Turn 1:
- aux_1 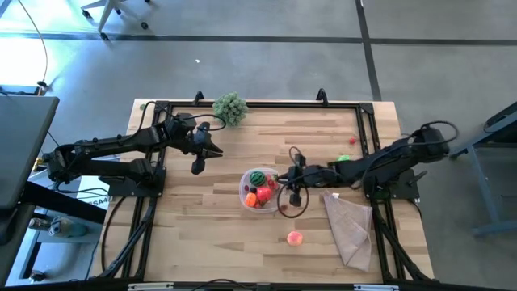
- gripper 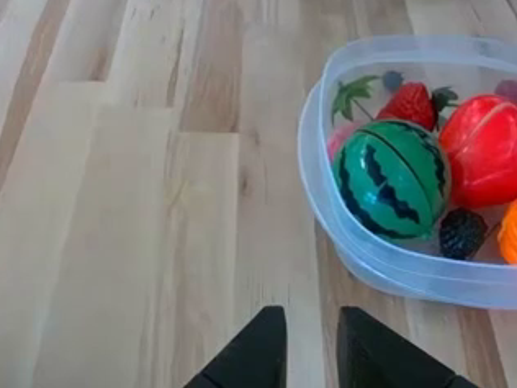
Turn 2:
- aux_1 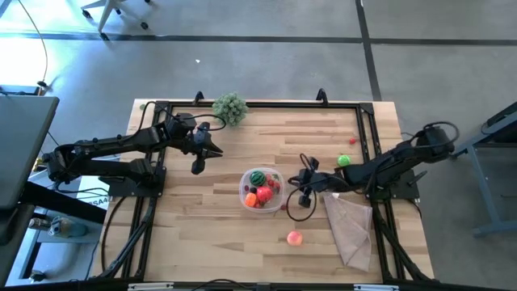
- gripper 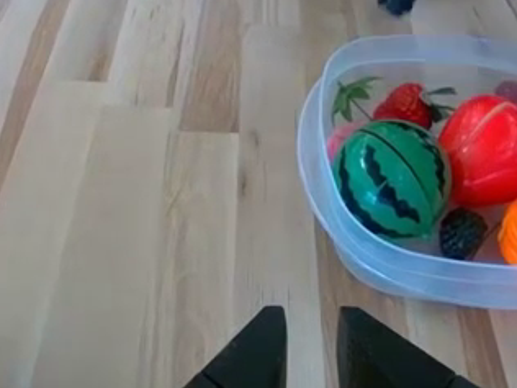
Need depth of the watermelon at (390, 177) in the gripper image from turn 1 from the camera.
238 mm

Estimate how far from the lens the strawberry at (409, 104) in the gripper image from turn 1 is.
294 mm

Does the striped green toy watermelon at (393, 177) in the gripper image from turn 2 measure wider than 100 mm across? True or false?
false

